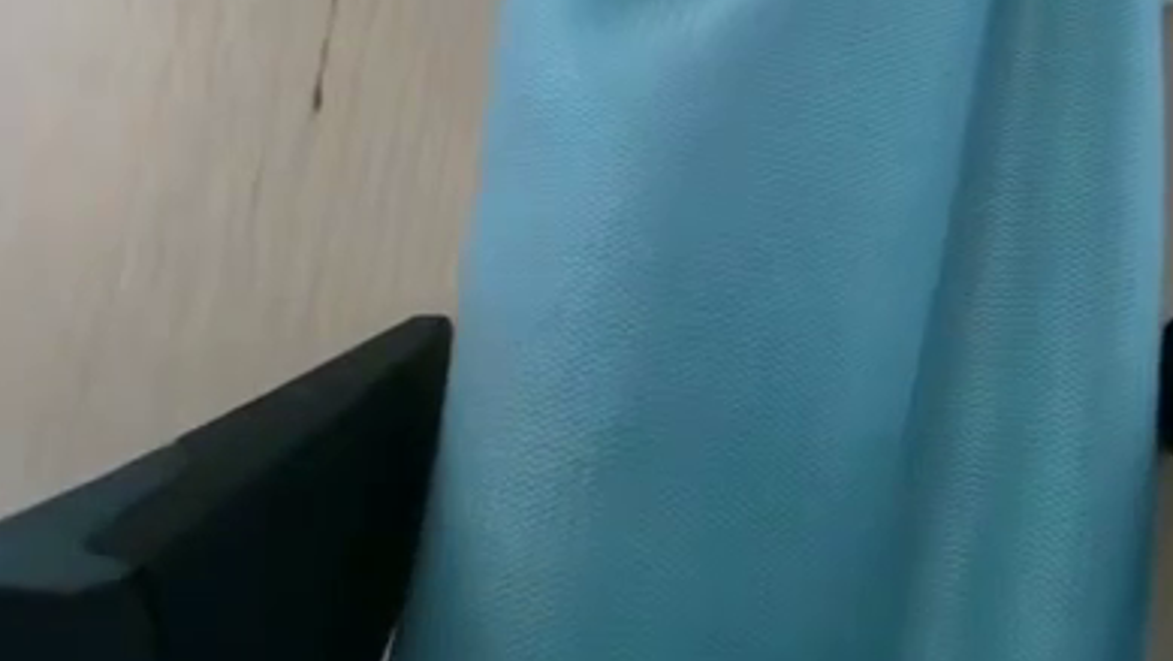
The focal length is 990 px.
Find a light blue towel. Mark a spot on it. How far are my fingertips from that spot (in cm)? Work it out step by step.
Where the fingertips would meet: at (788, 374), depth ≈ 10.9 cm
Light blue towel: at (791, 523), depth ≈ 9.1 cm
Ahead = object depth − fingertip depth = 9.1 − 10.9 = -1.8 cm
Right of the fingertips ≈ -0.1 cm
Down from the fingertips ≈ 1.1 cm
Total distance = √(ahead² + right² + down²) = √((-1.8)² + (-0.1)² + 1.1²) = 2.1 cm
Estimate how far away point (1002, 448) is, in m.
0.092
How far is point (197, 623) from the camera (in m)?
0.064
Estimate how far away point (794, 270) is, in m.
0.094
